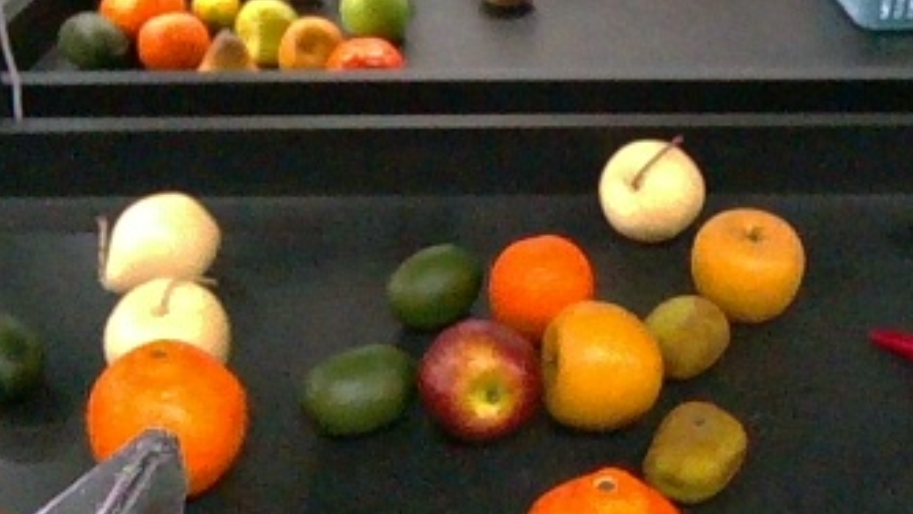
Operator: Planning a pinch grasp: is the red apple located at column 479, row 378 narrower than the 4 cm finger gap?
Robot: no
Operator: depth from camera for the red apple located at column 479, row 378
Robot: 68.7 cm
